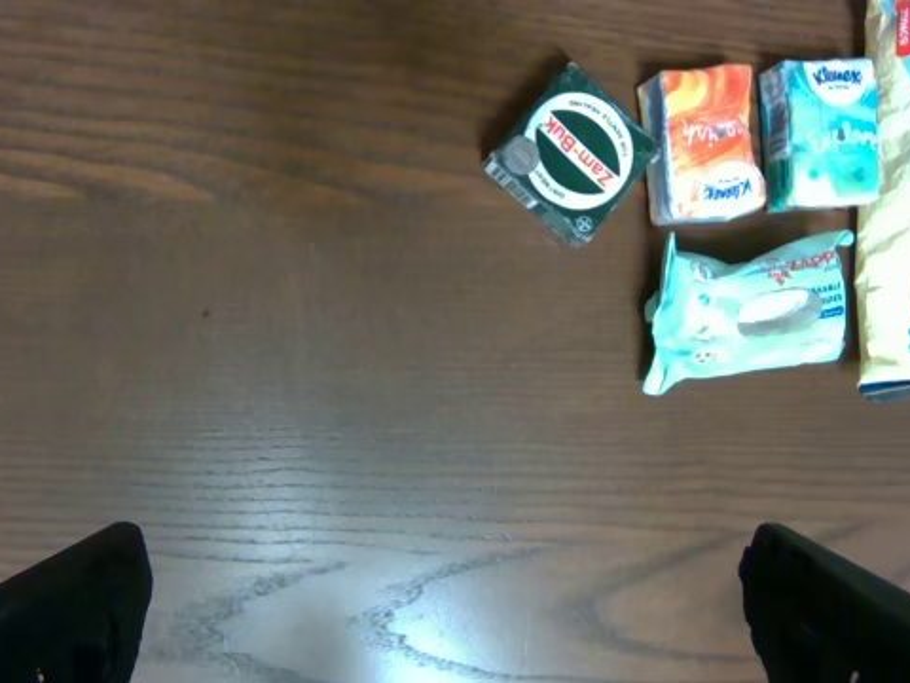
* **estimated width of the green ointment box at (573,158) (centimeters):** 6
